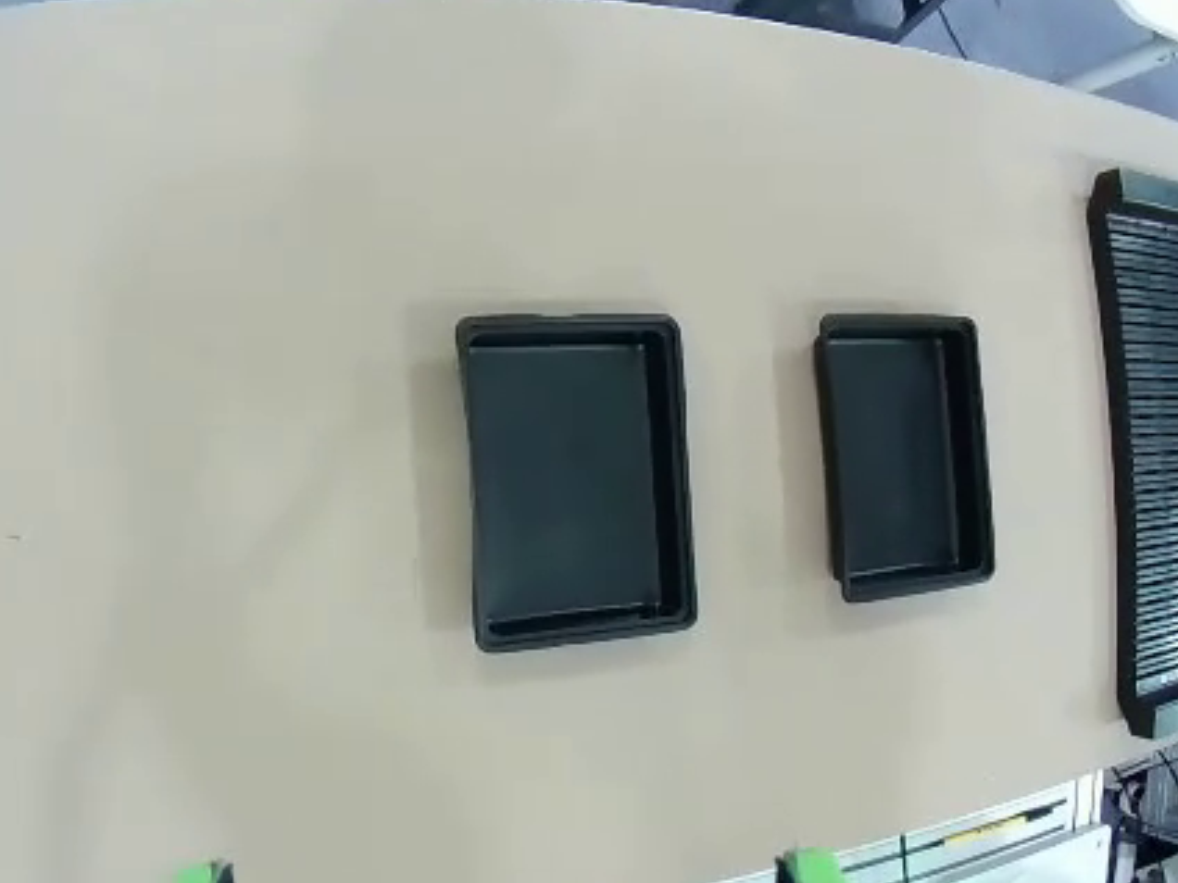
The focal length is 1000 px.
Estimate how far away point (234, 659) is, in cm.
55.5
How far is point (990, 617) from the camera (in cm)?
70.4
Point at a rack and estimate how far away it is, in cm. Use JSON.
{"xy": [1176, 448], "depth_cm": 73.1}
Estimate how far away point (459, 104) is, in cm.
56.6
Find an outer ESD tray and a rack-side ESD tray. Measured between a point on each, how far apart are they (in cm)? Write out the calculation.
Outer ESD tray: at (579, 478), depth ~ 60.3 cm
Rack-side ESD tray: at (901, 456), depth ~ 66.9 cm
Gap across the image ~ 23.7 cm
Depth gap = 66.9 - 60.3 = 6.6 cm
Distance = sqrt(gap across the image**2 + depth gap**2) = sqrt(23.7**2 + 6.6**2) = 24.6 cm
